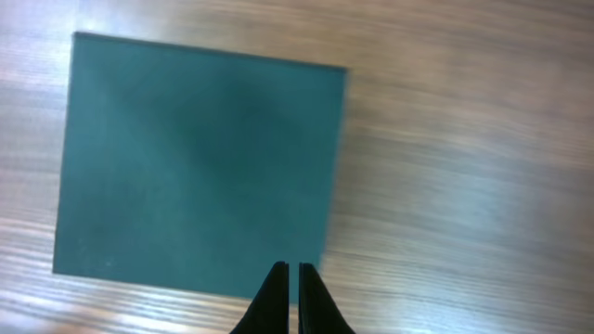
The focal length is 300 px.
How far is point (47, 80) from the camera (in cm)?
29.7
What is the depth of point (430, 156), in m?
0.30
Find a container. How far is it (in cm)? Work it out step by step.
Position in the image: (194, 159)
Edges: (64, 152), (331, 187)
Apparent size = sqrt((331 - 64)^2 + (187 - 152)^2) = 269 px
Physical size ≈ 19.8 cm
Depth = focal length * physical size / apparent size = 300 * 19.8 / 269 = 22.1 cm
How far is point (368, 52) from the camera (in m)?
0.30
